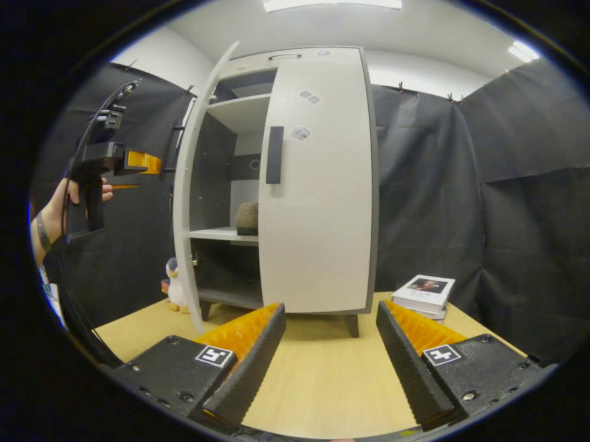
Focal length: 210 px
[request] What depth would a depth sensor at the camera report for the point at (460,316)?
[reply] 17.0 in
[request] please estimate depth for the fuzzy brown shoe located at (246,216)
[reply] 18.0 in
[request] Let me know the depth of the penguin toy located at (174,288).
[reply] 22.1 in
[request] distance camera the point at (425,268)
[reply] 35.0 in
